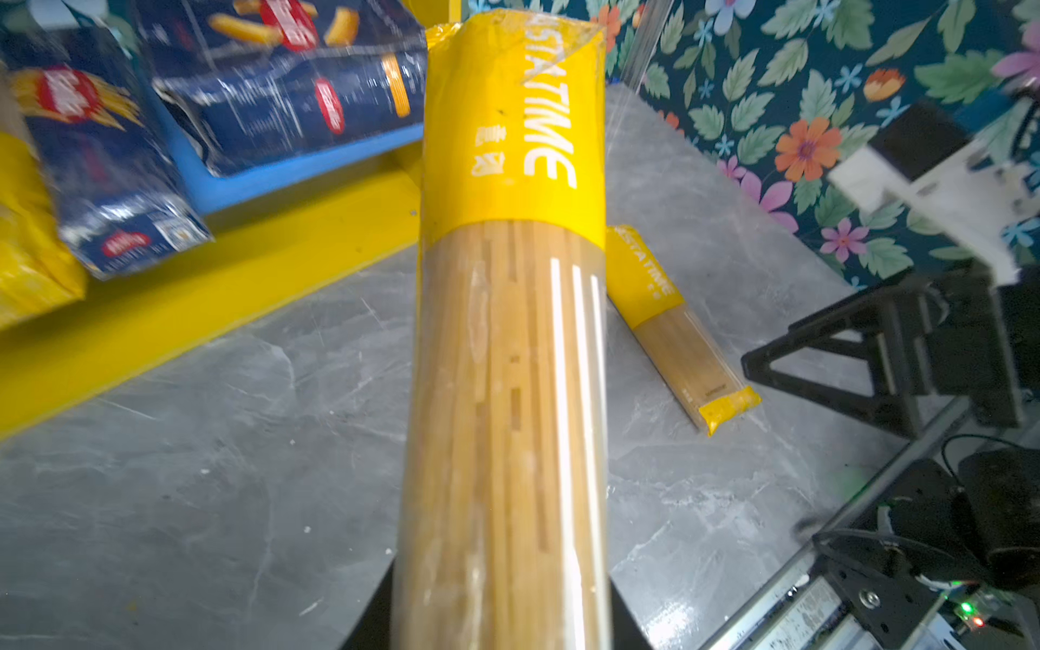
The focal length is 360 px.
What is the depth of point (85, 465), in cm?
30.9
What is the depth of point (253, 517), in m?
0.305
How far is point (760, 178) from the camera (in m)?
0.645
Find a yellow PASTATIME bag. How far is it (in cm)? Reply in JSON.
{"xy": [709, 389], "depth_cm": 38.3}
